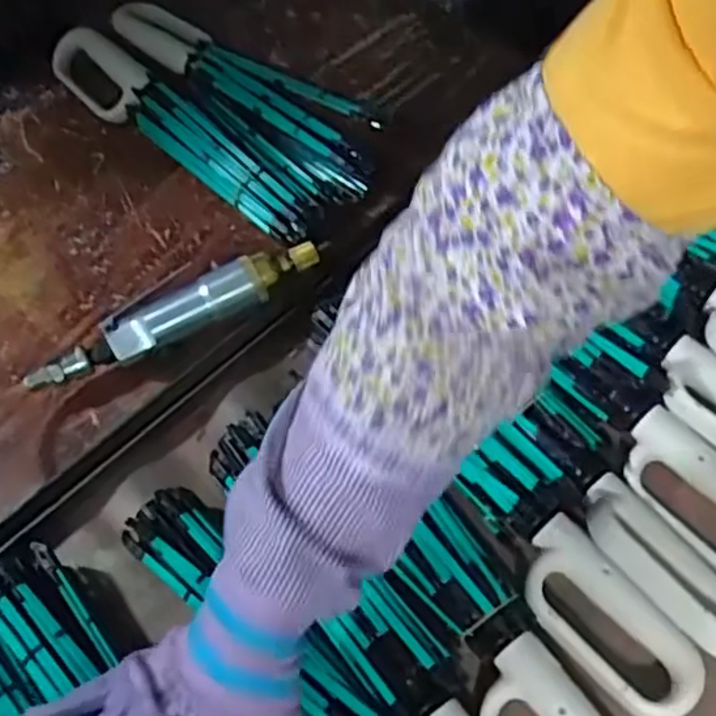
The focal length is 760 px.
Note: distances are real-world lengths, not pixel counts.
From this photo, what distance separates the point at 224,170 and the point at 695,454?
1.421ft

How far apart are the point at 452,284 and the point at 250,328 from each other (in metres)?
0.314

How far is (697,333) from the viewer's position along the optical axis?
0.586m

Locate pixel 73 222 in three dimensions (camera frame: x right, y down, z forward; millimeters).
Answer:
(-253, -120, 677)

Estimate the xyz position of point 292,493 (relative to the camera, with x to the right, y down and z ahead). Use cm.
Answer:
(-3.2, 6.5, 36.6)

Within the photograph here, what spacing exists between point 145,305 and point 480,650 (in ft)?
1.131

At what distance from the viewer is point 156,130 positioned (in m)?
0.684

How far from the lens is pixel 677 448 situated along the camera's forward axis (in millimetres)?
520

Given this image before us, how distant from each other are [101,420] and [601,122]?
439 mm

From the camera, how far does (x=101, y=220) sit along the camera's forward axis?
26.82 inches

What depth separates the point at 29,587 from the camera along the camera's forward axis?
480 mm

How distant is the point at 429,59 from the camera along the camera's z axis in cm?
74.1

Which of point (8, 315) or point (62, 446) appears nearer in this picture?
point (62, 446)

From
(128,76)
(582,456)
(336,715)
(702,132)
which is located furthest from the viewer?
(128,76)

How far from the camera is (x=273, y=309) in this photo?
600mm

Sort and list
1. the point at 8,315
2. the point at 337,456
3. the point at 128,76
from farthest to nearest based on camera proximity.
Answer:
the point at 128,76 → the point at 8,315 → the point at 337,456

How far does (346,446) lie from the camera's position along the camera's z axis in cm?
35.3

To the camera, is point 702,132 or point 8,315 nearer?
point 702,132

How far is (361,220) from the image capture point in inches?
25.51

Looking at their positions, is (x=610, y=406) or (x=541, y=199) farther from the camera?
(x=610, y=406)

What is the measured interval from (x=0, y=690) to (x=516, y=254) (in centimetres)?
39.4

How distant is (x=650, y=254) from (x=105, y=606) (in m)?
0.419

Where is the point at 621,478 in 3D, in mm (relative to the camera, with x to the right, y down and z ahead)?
(176, 81, 509)
